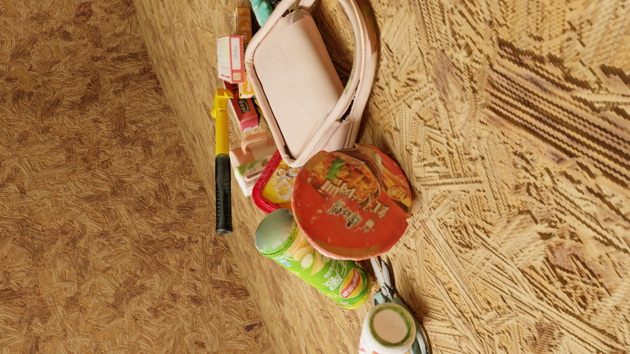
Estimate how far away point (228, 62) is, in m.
0.794
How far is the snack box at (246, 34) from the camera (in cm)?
82.7
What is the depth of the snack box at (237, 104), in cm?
99.5
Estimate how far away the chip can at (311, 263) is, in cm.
67.3
